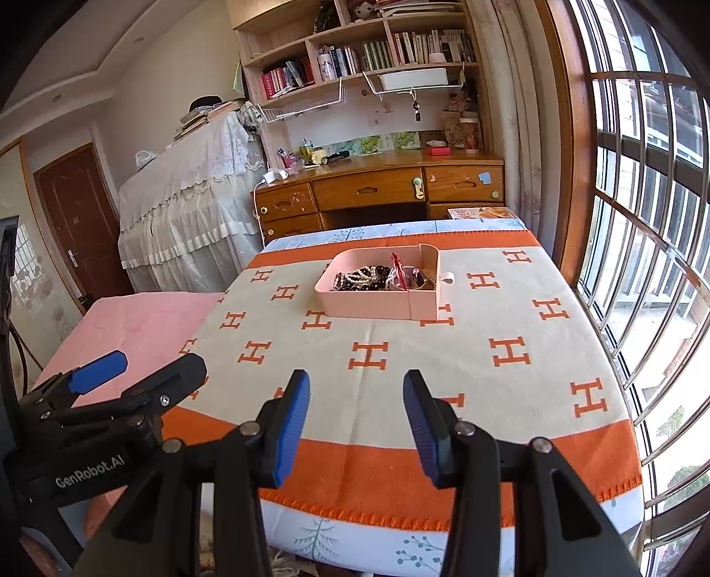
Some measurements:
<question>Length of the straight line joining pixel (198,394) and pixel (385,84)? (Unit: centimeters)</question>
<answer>134 centimeters</answer>
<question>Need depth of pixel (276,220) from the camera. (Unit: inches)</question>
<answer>It's about 50 inches away.</answer>
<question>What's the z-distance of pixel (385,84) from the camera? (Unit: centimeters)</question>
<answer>The depth is 93 centimeters.</answer>
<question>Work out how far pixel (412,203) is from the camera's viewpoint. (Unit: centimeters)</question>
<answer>The depth is 116 centimeters.</answer>
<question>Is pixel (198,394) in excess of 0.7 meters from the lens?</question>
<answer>Nope</answer>
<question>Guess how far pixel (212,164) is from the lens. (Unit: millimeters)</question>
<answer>Around 1194 millimeters.</answer>
